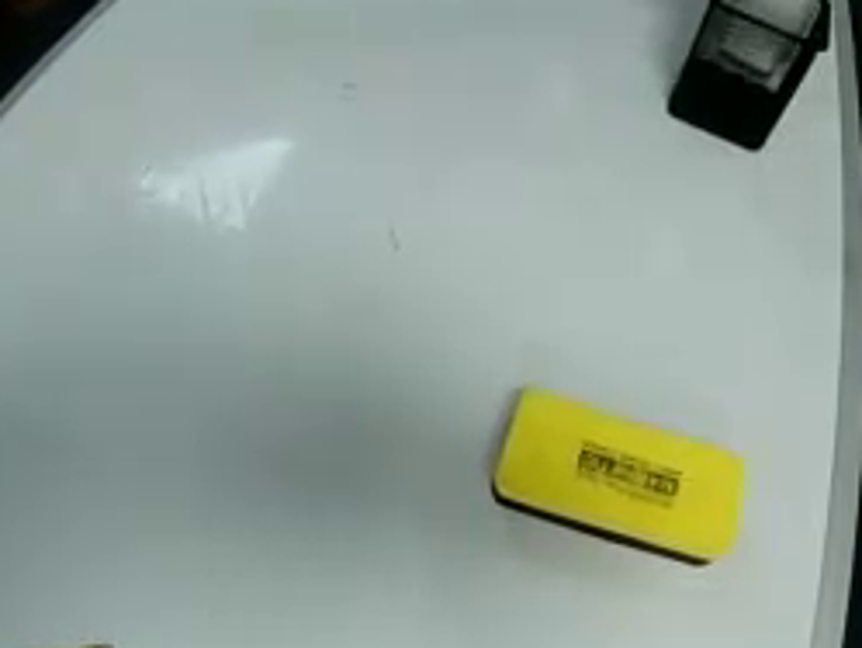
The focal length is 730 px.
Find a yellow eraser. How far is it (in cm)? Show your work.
Position in the image: (604, 473)
Edge pixels: (507, 441), (737, 517)
Apparent size = sqrt((737 - 507)^2 + (517 - 441)^2) = 242 px
Actual size: about 10.6 cm
Distance = focal length * actual size / apparent size = 730 * 10.6 / 242 = 32.0 cm
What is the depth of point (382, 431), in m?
0.328
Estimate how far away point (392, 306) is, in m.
0.361
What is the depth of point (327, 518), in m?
0.303
